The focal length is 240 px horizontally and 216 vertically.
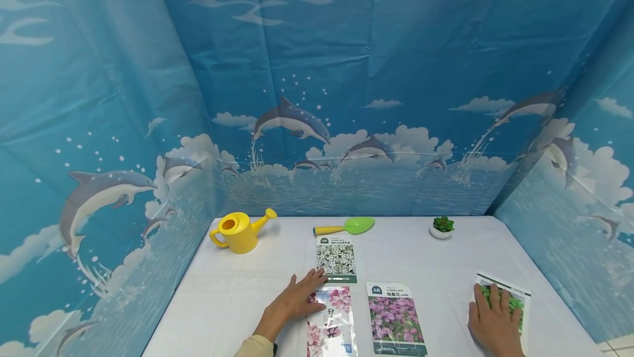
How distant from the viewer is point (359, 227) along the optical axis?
30.86 inches

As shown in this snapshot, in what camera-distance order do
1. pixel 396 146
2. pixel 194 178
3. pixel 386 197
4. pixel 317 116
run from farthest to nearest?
pixel 386 197 → pixel 194 178 → pixel 396 146 → pixel 317 116

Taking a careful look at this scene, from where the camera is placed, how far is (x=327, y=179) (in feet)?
2.35

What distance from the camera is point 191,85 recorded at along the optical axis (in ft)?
1.84

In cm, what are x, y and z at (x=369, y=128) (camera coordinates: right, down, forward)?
(15.1, -13.6, 58.0)

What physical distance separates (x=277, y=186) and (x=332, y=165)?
0.637 ft

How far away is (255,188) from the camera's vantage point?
0.76 metres

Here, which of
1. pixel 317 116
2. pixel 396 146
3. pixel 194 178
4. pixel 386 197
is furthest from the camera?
pixel 386 197

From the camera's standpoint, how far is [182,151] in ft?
2.08

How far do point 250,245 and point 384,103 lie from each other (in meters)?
0.60

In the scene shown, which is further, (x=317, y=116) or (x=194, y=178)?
(x=194, y=178)

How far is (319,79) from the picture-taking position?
49.4cm

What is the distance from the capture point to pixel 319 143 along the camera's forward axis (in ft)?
2.00

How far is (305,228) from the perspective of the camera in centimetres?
82.9

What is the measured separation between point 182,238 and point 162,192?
0.613 ft

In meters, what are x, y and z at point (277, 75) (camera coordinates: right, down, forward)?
(-0.065, -0.239, 0.493)

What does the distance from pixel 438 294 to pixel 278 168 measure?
559mm

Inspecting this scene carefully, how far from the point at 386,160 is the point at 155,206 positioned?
596 mm

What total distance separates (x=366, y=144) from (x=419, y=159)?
0.534 feet

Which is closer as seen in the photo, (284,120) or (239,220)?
(284,120)

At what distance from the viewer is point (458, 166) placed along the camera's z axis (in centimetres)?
65.8

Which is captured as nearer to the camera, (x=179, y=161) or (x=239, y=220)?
(x=179, y=161)

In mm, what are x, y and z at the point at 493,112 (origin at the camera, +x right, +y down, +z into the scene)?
(428, -167, 544)
